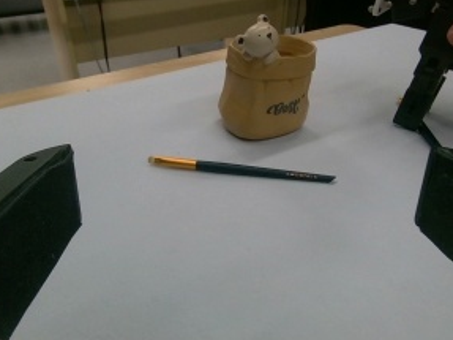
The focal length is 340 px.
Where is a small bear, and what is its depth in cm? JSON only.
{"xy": [256, 43], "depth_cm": 26.1}
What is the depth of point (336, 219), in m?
0.23
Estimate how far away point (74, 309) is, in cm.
18.0
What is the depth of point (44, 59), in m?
2.65
